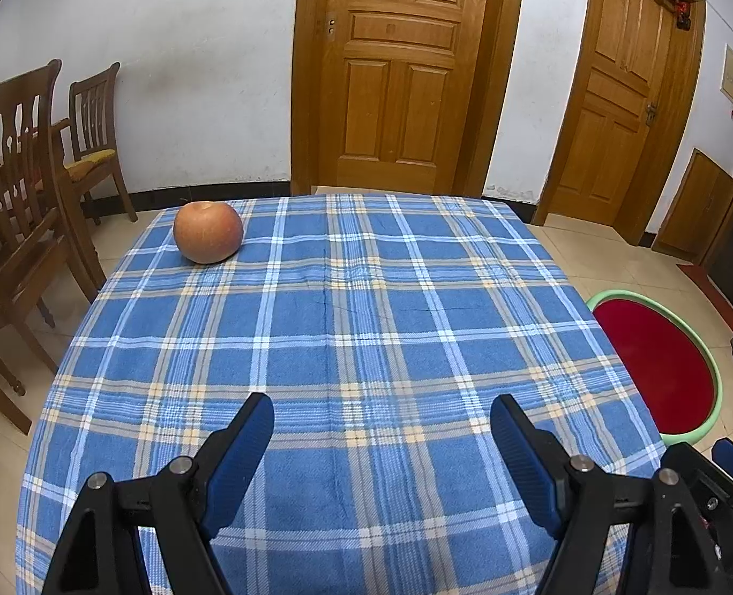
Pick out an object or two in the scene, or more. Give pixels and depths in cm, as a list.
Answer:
- blue plaid cloth [334,330]: 26.7 cm
- orange-red apple [207,231]: 29.5 cm

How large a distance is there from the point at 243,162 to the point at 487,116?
3.949ft

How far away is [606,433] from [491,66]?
5.165 feet

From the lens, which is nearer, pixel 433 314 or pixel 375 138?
pixel 433 314

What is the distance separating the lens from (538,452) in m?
0.072

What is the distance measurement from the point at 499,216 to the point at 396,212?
155 millimetres

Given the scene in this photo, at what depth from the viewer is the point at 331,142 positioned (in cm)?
164.0

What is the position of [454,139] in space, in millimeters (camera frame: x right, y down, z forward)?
(467, -866, 1602)

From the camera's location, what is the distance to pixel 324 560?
136 mm

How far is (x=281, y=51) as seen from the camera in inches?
43.95

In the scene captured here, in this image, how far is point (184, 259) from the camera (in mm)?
333

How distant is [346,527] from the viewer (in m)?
0.152

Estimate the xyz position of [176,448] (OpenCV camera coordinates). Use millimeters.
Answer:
(-130, 100, 178)

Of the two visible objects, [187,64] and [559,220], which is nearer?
[187,64]

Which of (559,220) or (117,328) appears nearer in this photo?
(117,328)

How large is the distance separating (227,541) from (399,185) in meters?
1.851

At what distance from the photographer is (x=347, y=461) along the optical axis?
0.608 ft

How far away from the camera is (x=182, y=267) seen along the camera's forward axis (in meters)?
0.321
